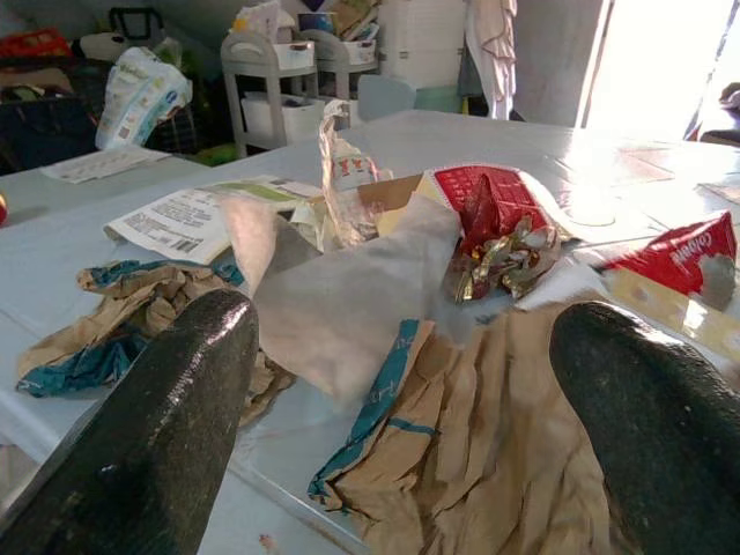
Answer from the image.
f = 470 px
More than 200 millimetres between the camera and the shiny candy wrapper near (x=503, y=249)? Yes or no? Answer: Yes
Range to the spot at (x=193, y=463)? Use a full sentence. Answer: Relative to the camera, the spot at (x=193, y=463) sits at a depth of 69 millimetres.
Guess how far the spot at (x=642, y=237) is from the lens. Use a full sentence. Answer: Looking through the camera, the spot at (x=642, y=237) is about 381 millimetres away.
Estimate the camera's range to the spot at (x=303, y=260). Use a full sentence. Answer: The camera depth at the spot at (x=303, y=260) is 239 millimetres.
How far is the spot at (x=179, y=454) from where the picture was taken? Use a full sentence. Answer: The image puts the spot at (x=179, y=454) at a depth of 65 millimetres.
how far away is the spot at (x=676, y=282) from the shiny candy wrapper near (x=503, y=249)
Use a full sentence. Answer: The estimated distance from the spot at (x=676, y=282) to the shiny candy wrapper near (x=503, y=249) is 94 millimetres.
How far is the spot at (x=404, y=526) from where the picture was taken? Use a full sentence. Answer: The z-distance from the camera to the spot at (x=404, y=526) is 149 millimetres.
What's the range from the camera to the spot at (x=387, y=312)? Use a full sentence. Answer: The distance between the lens and the spot at (x=387, y=312) is 227 millimetres.
